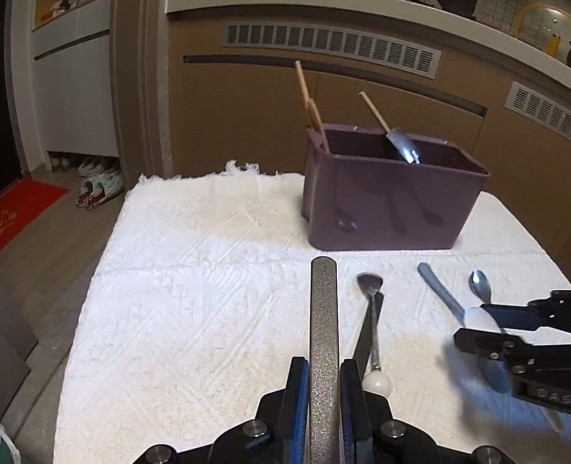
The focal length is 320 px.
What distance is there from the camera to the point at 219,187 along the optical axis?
0.406 meters

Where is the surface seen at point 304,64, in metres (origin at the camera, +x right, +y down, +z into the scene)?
(0.036, -0.457, 0.770)

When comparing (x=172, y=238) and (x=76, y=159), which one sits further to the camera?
(x=76, y=159)

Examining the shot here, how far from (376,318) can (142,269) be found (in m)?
0.220

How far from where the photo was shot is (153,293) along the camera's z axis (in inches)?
10.22

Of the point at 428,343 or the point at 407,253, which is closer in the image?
the point at 428,343

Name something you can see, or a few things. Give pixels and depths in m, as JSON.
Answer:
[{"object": "purple utensil box", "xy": [384, 192], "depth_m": 0.279}, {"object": "speckled grey metal spoon", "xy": [324, 343], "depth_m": 0.114}]

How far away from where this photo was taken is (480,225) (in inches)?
15.54

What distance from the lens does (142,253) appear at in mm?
299

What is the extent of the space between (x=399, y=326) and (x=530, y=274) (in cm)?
23.3

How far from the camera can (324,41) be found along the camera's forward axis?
0.716 meters

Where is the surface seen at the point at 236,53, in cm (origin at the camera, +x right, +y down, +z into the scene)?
(-15.7, -52.6, 81.2)

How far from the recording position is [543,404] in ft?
0.336

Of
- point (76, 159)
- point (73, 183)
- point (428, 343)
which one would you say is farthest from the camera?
point (76, 159)

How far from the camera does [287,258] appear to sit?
305mm

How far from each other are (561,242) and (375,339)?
0.916 m

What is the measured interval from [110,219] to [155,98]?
0.579m

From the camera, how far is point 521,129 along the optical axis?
0.623 meters
